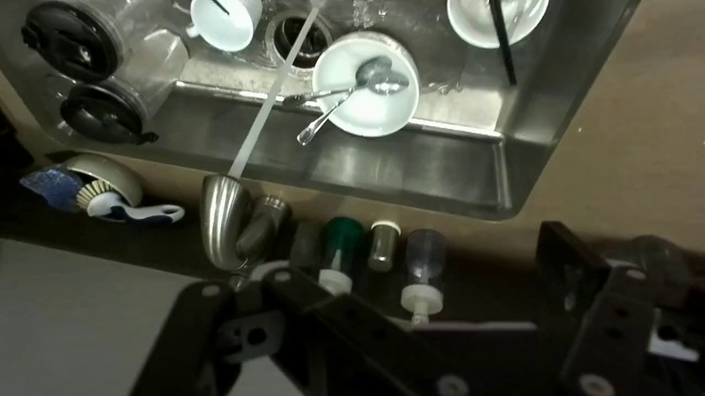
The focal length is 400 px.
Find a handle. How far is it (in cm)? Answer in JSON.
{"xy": [304, 138], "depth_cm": 63.0}
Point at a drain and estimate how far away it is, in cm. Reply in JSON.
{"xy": [287, 29], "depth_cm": 56.0}
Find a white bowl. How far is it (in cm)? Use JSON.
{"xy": [373, 114], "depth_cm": 61.2}
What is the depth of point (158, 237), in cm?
70.5
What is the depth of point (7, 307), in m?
0.65
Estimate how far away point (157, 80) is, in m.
0.59
